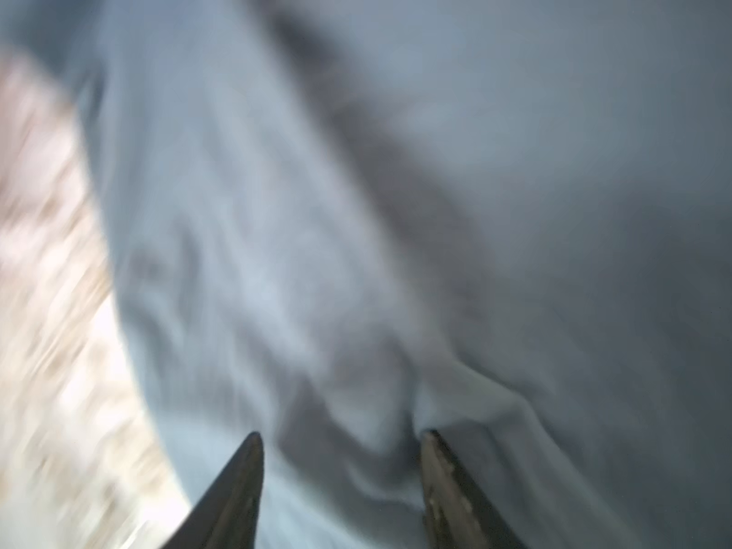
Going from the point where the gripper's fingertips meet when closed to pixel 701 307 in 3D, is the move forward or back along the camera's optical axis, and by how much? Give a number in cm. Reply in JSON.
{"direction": "back", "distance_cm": 2.0}

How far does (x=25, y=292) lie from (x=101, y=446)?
0.128 metres

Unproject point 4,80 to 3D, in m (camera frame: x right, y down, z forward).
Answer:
(-0.269, -0.135, 0.207)

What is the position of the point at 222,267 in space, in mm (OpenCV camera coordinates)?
(-59, -3, 122)

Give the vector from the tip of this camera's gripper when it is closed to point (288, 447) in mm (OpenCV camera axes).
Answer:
(-21, 11, 20)

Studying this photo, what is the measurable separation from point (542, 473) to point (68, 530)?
11.54 inches

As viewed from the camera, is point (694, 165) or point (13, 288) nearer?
point (694, 165)

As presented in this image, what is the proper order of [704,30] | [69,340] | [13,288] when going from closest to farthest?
1. [704,30]
2. [69,340]
3. [13,288]

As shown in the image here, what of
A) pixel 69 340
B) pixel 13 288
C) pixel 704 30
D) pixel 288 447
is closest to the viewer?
pixel 704 30

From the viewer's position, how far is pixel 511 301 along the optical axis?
91mm

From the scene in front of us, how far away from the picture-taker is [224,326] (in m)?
0.125

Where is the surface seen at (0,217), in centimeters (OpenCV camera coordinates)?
(-28.7, -4.2, 21.9)

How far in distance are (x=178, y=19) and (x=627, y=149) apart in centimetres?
16.3

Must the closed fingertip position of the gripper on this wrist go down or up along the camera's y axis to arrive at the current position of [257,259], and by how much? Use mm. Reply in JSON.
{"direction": "up", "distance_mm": 55}

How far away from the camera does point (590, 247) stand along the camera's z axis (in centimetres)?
8.4

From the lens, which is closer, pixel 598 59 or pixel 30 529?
pixel 598 59

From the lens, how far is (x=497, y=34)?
0.085 meters

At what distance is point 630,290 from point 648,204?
0.020 metres

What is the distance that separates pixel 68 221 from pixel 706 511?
0.291m

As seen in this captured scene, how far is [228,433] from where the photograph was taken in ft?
0.419

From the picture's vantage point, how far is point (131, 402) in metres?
0.158

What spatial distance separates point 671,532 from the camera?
0.077 metres

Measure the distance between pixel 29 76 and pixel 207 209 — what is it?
203 millimetres

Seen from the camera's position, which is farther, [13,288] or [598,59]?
[13,288]

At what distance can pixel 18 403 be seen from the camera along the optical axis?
0.219 metres

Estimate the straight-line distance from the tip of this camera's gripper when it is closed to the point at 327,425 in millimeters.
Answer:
17

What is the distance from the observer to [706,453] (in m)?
0.075
